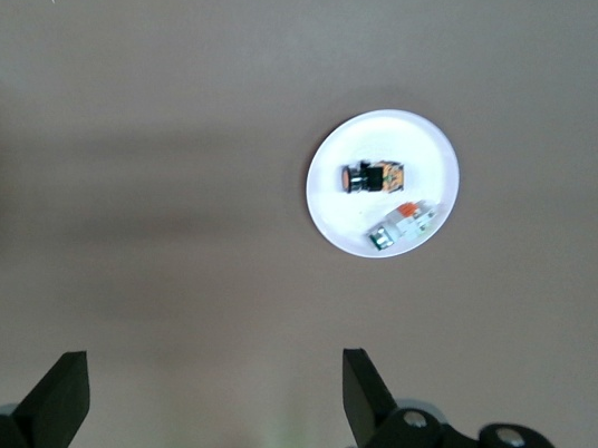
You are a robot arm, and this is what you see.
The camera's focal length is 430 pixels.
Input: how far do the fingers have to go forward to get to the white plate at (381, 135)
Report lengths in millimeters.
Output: about 368mm
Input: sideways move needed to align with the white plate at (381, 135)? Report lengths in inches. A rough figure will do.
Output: right by 7in
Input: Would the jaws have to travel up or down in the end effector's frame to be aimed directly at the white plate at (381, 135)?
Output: up
